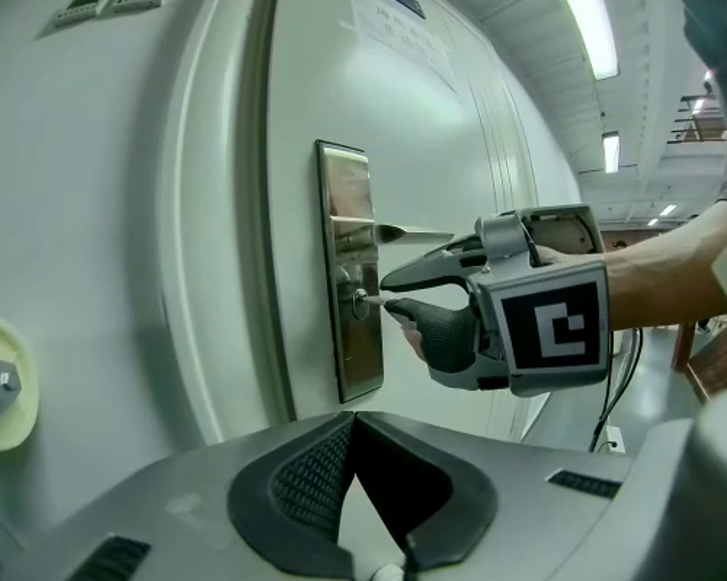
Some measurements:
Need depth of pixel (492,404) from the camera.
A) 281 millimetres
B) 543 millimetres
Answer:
B) 543 millimetres
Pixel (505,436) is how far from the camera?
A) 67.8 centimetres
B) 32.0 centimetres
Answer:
A) 67.8 centimetres
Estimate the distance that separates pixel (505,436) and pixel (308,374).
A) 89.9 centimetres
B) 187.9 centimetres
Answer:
A) 89.9 centimetres
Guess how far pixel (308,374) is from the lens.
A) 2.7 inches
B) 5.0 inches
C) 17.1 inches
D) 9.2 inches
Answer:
D) 9.2 inches
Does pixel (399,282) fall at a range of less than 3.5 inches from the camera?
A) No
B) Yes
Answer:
A) No
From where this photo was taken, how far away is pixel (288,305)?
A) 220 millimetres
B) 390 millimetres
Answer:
A) 220 millimetres
